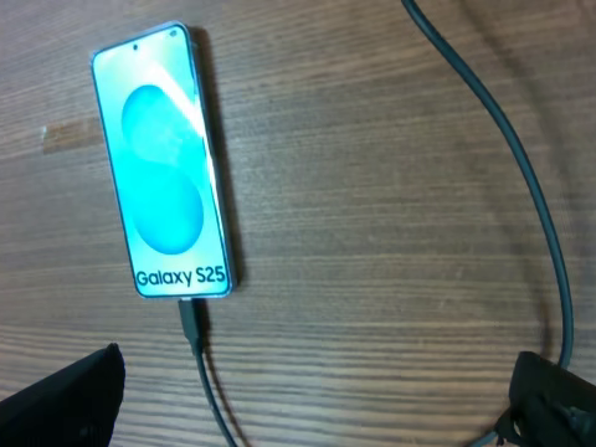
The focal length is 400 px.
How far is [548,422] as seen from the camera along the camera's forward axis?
7.8 cm

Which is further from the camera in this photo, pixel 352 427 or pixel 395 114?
pixel 352 427

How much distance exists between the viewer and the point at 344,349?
211 millimetres

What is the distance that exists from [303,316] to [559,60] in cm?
16.6

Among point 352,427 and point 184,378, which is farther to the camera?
point 184,378

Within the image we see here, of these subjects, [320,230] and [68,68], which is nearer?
[320,230]

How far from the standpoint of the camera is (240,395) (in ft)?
0.785

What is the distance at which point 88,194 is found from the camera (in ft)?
0.850

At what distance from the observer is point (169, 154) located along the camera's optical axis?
8.75 inches

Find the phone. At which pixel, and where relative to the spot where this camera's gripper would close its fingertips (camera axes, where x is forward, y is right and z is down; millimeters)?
[164,168], offset (130, -77, -65)

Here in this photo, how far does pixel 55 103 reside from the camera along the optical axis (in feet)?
0.850

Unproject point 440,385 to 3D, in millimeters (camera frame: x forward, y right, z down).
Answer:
(195, 70, 80)

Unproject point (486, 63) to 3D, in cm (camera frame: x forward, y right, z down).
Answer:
(16.7, 8.0, -6.8)

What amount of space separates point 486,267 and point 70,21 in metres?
0.272

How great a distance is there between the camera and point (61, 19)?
0.814 ft

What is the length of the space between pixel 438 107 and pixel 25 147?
26.2 cm

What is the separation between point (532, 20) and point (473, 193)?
74mm

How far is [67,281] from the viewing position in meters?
0.277
